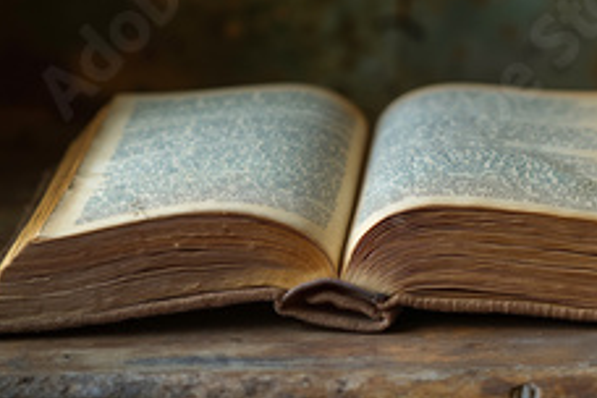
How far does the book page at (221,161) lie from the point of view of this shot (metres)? 0.727 m.
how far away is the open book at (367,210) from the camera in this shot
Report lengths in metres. 0.691 m.
